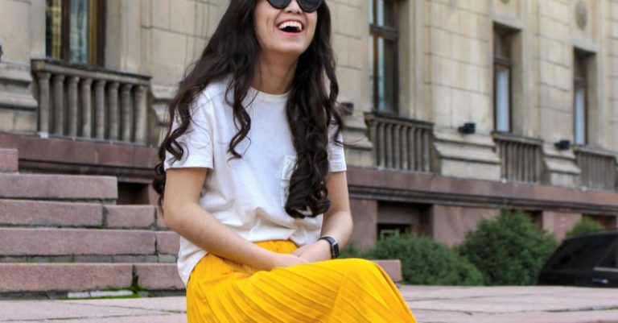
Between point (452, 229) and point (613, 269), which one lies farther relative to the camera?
point (452, 229)

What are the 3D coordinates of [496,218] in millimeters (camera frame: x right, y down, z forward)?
(2547, 778, 17719)

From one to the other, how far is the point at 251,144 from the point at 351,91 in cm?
1400

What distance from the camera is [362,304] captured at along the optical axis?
3480 millimetres

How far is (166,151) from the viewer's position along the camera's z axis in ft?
13.0

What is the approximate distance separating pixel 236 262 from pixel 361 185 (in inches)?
536

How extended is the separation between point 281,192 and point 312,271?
0.57m

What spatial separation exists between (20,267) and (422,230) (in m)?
11.9

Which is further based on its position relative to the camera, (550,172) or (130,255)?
(550,172)

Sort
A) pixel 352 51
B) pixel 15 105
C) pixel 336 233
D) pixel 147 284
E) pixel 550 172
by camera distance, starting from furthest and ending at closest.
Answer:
pixel 550 172
pixel 352 51
pixel 15 105
pixel 147 284
pixel 336 233

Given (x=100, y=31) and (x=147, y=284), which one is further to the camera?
(x=100, y=31)

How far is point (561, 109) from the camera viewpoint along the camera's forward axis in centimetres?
2406

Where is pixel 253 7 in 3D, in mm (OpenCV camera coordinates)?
(-173, -483, 4090)

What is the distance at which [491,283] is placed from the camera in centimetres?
1684

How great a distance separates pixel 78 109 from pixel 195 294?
9.61 metres

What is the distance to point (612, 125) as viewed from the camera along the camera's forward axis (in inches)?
1033

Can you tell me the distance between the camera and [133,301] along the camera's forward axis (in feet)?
26.8

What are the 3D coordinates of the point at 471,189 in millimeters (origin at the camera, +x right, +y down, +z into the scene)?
(2523, 438, 20250)

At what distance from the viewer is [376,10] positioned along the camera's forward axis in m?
19.3

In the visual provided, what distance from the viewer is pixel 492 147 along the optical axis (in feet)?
70.1

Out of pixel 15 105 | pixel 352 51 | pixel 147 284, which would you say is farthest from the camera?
pixel 352 51

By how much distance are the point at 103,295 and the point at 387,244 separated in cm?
620

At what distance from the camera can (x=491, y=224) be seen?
17.4m
